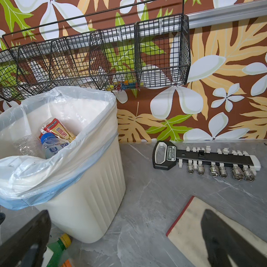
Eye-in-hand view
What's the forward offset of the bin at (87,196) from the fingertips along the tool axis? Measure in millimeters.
I'd say 140 millimeters.
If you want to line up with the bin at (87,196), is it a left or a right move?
Left.
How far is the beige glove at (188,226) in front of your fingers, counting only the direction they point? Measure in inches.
6.5 inches in the pointing direction.
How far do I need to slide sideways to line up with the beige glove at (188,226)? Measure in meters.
It's 0.159 meters right.
